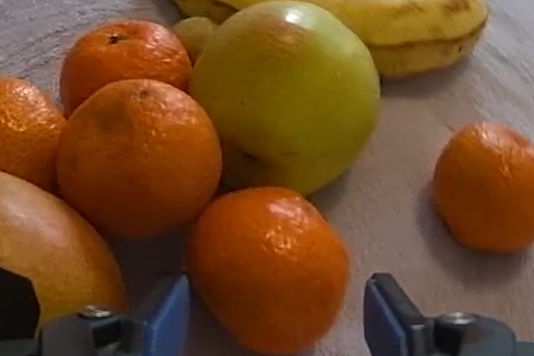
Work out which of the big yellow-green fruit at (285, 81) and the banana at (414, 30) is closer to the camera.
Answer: The big yellow-green fruit is nearer the lens.
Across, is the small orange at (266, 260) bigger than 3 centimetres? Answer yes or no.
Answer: Yes.
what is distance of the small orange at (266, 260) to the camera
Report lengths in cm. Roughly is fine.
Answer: The depth is 17 centimetres.
